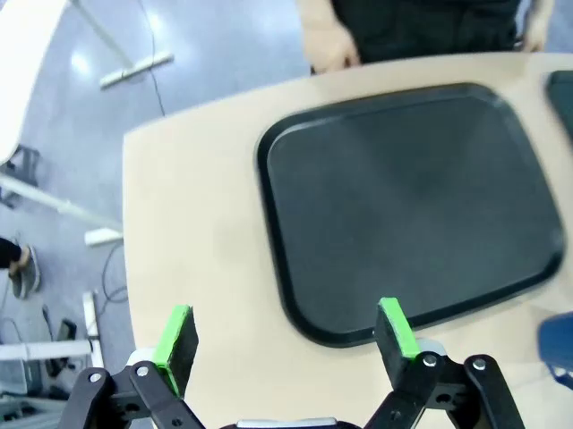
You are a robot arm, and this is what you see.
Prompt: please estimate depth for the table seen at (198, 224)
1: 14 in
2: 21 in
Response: 1

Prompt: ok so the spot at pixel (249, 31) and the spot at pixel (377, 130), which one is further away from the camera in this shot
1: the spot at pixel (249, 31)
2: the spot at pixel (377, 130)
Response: 1

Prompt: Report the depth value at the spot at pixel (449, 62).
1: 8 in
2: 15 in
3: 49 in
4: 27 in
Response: 2

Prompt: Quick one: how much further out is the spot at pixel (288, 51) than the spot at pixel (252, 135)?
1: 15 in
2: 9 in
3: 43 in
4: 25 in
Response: 3

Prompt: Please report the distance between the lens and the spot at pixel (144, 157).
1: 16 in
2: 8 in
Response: 1

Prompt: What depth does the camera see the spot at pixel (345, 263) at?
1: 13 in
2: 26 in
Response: 1

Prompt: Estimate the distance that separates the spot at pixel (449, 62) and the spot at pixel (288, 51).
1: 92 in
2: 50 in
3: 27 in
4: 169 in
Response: 2

